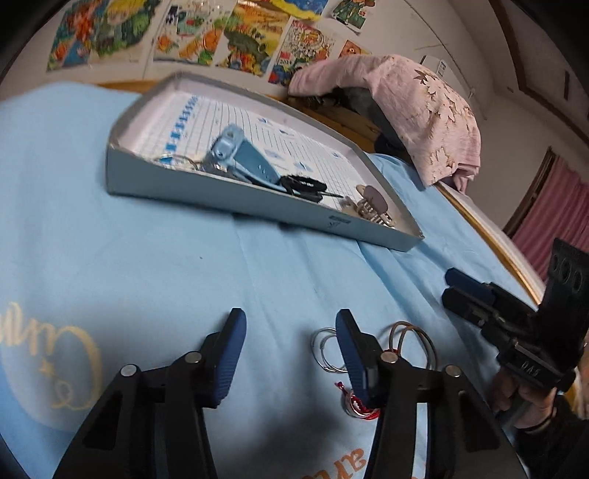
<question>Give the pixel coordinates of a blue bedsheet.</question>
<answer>(147, 265)</answer>
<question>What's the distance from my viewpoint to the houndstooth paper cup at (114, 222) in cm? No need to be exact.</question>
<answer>I can't spot any houndstooth paper cup.</answer>
